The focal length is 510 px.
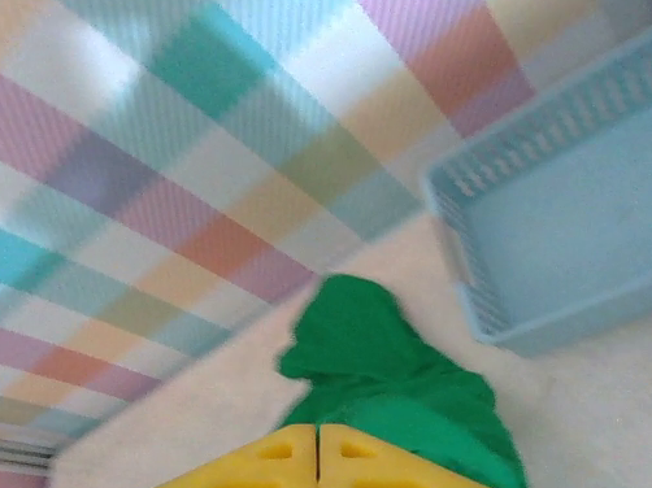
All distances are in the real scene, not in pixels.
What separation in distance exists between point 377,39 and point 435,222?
181mm

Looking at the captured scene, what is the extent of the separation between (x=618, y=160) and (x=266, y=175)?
13.99 inches

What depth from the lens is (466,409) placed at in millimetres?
455

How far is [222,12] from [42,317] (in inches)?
18.92

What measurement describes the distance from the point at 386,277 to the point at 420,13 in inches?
11.48

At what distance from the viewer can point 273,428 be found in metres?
0.625

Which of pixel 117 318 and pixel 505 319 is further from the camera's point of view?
pixel 117 318

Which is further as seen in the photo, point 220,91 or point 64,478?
point 64,478

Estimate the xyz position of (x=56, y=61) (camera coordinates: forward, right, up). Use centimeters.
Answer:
(43.3, -23.2, 15.7)

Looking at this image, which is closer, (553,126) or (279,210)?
(553,126)

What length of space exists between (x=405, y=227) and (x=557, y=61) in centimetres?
24.2

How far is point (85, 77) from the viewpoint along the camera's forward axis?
0.448 metres

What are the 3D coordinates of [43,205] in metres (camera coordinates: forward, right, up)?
(0.539, -0.305, 0.041)

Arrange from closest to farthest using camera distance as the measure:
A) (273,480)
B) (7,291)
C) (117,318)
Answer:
(273,480) → (7,291) → (117,318)

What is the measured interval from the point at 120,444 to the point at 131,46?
641 millimetres

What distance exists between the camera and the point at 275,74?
1.597ft

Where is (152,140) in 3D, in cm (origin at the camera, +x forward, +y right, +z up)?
(51.1, -17.5, 10.4)

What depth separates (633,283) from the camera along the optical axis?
1.233 feet

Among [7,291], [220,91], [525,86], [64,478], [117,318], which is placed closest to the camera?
[220,91]

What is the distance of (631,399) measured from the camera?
0.412 meters

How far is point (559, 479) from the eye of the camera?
16.44 inches

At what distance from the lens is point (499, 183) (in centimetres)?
56.4

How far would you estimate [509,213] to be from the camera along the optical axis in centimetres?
54.6
